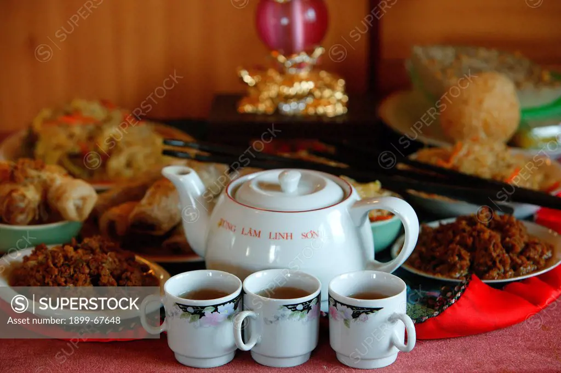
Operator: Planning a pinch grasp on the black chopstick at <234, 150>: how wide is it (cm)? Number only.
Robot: 0.9
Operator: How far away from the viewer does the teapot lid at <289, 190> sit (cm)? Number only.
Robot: 75.5
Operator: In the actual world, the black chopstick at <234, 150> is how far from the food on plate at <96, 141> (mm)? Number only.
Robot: 214
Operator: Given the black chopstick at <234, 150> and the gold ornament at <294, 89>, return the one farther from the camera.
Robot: gold ornament
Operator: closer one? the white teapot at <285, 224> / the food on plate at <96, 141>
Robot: white teapot
